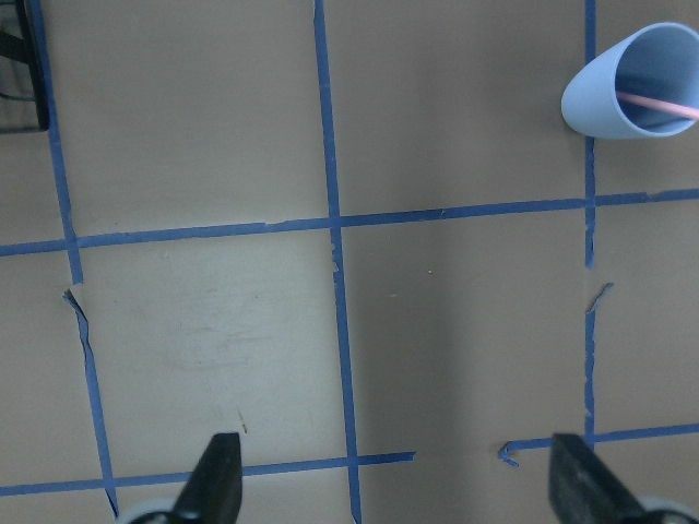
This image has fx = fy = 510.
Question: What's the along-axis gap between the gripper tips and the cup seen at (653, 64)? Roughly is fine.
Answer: 11 inches.

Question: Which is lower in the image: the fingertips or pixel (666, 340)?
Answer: The fingertips.

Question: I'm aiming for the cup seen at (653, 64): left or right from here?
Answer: Right.

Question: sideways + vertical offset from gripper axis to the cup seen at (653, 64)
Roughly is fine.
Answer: 9 inches right, then 7 inches up.

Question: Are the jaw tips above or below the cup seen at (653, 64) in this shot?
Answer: Below.

